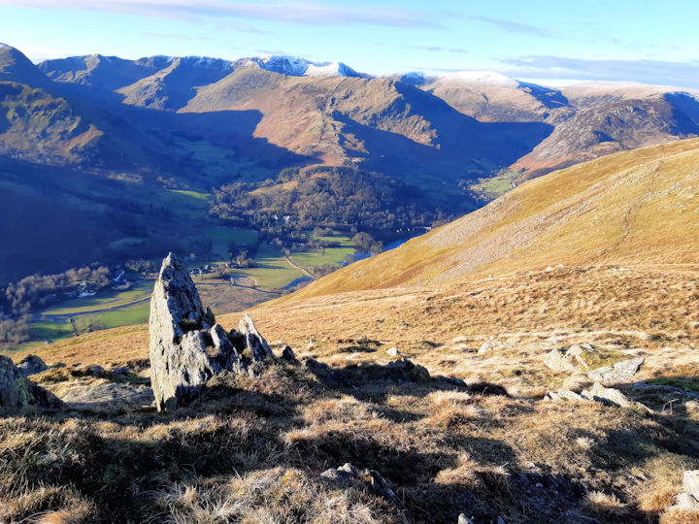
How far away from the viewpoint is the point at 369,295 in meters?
73.2

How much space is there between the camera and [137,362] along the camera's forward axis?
3834 centimetres

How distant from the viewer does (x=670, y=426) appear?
15258 millimetres

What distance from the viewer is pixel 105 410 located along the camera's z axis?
15.2m

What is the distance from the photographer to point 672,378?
20.4 m

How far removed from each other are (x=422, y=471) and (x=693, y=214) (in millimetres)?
71788

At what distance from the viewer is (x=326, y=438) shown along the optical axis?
12.0m

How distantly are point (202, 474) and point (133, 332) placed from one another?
270 ft

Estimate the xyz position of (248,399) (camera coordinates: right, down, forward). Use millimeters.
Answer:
(-4330, 5863, 16000)

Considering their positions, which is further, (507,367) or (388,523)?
(507,367)

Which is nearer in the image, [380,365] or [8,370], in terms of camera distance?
[8,370]

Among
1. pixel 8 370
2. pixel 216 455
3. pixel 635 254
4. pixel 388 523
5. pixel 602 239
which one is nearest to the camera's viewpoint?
pixel 388 523

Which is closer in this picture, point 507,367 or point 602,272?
point 507,367

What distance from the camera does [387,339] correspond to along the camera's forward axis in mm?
39312

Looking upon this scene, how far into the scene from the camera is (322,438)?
11.9 metres

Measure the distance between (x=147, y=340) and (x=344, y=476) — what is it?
6358cm

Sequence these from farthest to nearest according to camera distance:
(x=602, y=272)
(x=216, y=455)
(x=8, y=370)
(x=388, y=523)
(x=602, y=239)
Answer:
(x=602, y=239), (x=602, y=272), (x=8, y=370), (x=216, y=455), (x=388, y=523)

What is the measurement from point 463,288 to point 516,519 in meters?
44.1

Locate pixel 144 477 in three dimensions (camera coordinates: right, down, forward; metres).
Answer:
(-5.00, 5.26, 9.12)

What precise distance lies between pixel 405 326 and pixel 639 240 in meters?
44.3

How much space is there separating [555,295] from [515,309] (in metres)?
4.60

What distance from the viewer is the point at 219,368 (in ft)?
60.6

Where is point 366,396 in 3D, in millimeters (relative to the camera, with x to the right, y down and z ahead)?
(854, 6759, 18844)
